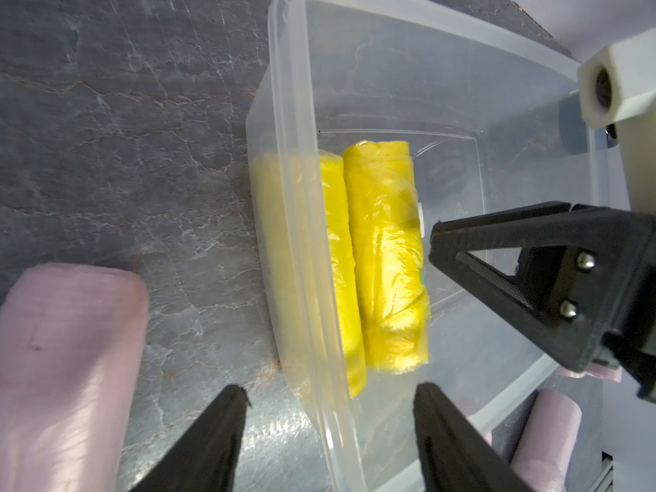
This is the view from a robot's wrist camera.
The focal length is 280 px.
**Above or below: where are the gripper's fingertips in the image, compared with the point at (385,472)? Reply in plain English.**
The gripper's fingertips appear above the point at (385,472) in the image.

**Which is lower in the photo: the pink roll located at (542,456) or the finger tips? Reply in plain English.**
In the photo, the pink roll located at (542,456) appears lower than the finger tips.

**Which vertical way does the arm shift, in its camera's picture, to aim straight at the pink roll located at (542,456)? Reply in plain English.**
To be aimed dead at the pink roll located at (542,456), I should move in my camera view down.

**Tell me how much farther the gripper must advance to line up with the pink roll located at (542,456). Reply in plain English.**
Counting only the direction the gripper points, the pink roll located at (542,456) is ahead of the jaw tips by 4.7 inches.

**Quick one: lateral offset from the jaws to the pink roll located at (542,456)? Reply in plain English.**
For the fingers to line up with the pink roll located at (542,456), the hand should shift 10.1 inches to the right.

